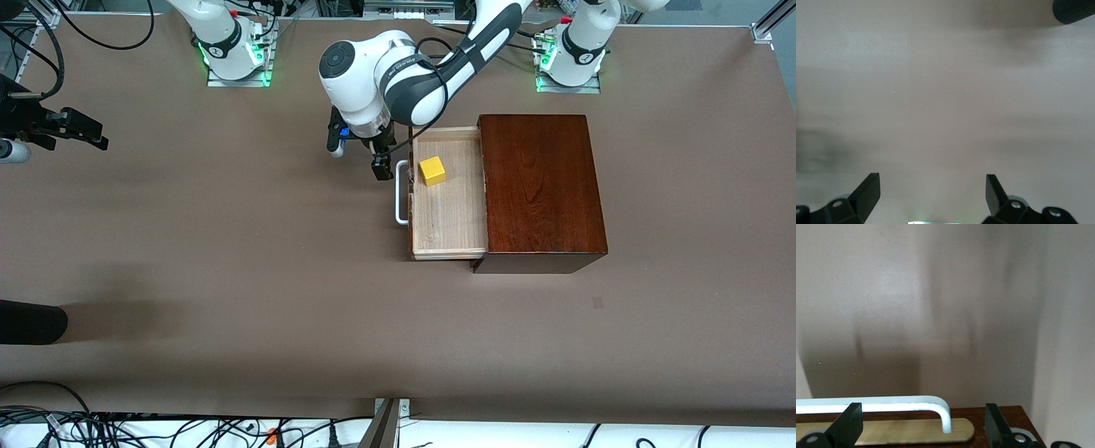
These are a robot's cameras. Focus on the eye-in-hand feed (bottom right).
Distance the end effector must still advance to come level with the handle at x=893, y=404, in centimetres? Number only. 1.9
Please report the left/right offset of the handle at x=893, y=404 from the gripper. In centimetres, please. 2.9 left
